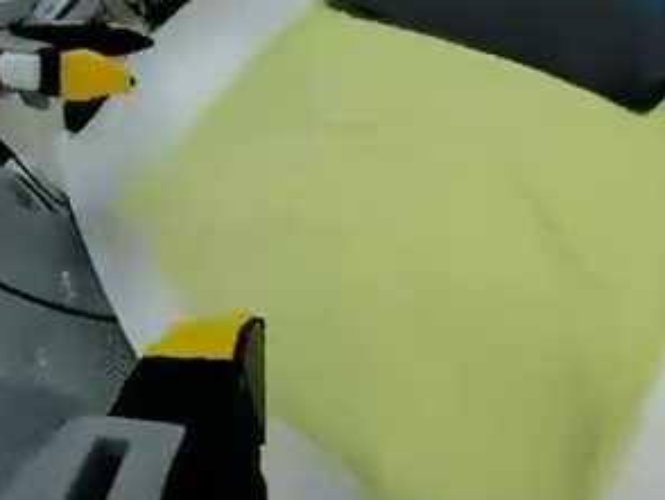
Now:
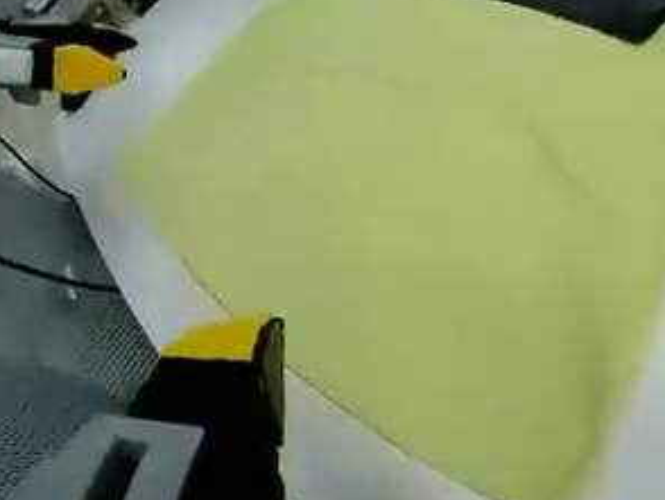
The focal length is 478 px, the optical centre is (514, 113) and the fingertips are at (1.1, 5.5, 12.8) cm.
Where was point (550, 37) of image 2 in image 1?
[555, 101]
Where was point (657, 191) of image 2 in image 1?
[655, 270]
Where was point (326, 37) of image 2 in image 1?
[331, 84]
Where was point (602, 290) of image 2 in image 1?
[597, 363]
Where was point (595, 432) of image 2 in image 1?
out of view
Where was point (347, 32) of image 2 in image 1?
[352, 81]
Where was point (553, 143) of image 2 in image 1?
[554, 217]
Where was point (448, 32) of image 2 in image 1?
[453, 90]
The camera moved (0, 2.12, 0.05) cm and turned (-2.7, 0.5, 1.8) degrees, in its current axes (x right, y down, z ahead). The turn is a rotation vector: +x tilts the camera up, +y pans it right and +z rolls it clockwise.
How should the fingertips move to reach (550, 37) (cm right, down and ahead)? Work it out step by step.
Same point in image 1: (555, 101)
Lens distortion: small
Corrected for the turn = (555, 101) rotated by (2.7, -0.5, -1.8) degrees = (550, 77)
Parallax in y = 77 - 37 = 40 px
Pixels from centre = 77 - 113 = -36 px
Depth = (focal length * move down - pixels from centre * move ahead) / parallax = (478 * 2.12 - (-36) * 0.05) / 40 = (1013.36 - (-1.8)) / 40 = 1015.16 / 40 = 25.4 cm
Right of the camera = (x - centre x) * depth / focal length = (550 - 514) * 25.4 / 478 = 1.9 cm
Down from the camera = (y - centre y) * depth / focal length = (37 - 113) * 25.4 / 478 = -4.0 cm
Offset = (right, down, depth) - fingertips = (1.9, -4.0, 25.4) - (1.1, 5.5, 12.8) = (0.8, -9.5, 12.6) cm
Would closing now pinch that exact spot? no
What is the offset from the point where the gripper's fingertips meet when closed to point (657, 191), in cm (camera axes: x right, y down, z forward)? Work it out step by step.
Same point in image 1: (655, 270)
Lens distortion: too large to triangulate
Depth: about 17.5 cm
Right of the camera: about 5.5 cm
Down from the camera: about 3.0 cm
Offset = (right, down, depth) - fingertips = (5.5, 3.0, 17.5) - (1.1, 5.5, 12.8) = (4.4, -2.5, 4.7) cm
Would closing now pinch that exact spot? no
